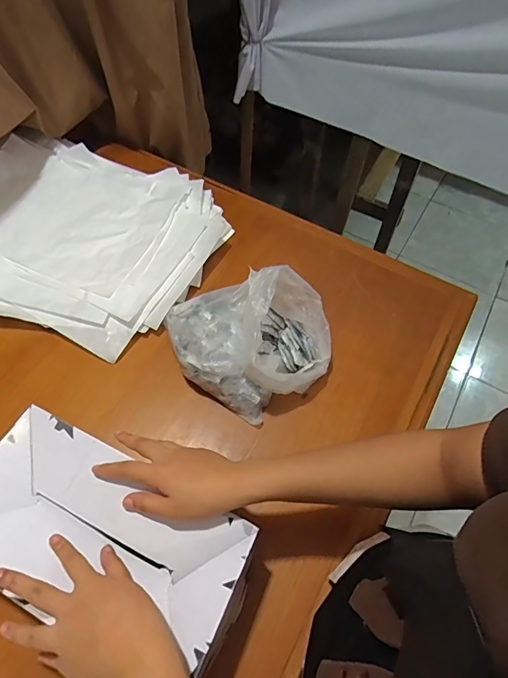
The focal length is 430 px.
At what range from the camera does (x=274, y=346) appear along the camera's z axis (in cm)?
60.2

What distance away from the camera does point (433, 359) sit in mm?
636

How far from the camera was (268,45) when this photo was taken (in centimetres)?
93.4

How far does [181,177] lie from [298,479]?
1.943 feet

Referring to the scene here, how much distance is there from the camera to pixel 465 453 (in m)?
0.348

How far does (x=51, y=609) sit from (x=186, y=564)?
117mm

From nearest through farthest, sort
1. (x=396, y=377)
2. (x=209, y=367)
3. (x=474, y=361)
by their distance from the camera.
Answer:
(x=209, y=367) → (x=396, y=377) → (x=474, y=361)

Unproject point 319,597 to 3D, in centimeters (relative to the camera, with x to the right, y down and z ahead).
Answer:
(7.3, 28.6, 47.5)

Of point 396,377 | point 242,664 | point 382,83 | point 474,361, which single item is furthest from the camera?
point 474,361

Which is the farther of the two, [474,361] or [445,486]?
[474,361]

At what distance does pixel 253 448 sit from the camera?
0.567 m

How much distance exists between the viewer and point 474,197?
1812mm

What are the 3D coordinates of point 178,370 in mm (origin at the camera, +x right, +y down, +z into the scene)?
(-108, 45, 611)

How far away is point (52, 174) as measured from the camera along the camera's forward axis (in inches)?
30.01

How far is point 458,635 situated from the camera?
0.224 meters

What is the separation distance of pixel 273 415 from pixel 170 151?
608 mm

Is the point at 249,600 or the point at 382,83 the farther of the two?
the point at 382,83

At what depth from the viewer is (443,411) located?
1.431m

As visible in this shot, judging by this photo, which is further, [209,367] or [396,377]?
[396,377]

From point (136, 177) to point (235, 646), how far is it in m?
0.721

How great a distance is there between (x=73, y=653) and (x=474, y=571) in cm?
30.0

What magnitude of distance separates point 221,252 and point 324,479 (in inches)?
18.41

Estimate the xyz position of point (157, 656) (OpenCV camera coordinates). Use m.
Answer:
(-0.073, 0.241, 0.326)
